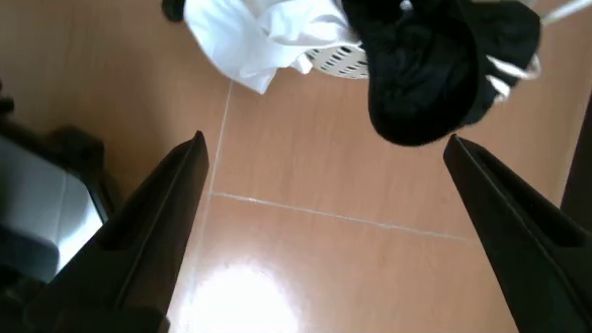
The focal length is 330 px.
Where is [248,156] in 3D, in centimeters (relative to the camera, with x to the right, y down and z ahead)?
(-10.0, -2.1, 69.7)

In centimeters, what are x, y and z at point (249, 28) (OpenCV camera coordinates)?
(-5.0, -15.0, 35.7)

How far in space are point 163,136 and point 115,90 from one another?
130 mm

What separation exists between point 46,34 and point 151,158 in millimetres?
313

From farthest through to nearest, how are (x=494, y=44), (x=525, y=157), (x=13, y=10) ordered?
(x=525, y=157)
(x=13, y=10)
(x=494, y=44)

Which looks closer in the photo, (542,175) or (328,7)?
(328,7)

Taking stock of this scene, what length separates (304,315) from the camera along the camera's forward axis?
724 millimetres

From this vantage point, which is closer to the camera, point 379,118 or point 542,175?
point 379,118

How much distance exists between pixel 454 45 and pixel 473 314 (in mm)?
682

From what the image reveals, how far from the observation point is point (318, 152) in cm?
71.1

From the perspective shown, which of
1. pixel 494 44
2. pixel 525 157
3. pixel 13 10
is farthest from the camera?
pixel 525 157

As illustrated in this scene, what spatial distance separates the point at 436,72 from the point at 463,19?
2.24 inches

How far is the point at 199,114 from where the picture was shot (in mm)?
683

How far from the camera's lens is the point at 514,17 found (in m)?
0.326

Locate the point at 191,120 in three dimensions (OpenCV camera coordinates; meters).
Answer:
(-0.214, -0.094, 0.682)

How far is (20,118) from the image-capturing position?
64.9cm

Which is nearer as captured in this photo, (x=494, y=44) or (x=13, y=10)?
(x=494, y=44)

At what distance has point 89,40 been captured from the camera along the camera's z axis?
0.655 m

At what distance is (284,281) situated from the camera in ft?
2.341

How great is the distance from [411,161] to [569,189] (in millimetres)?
416

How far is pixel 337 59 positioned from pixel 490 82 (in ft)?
0.751

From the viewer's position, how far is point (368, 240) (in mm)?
730

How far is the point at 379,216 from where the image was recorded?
732mm
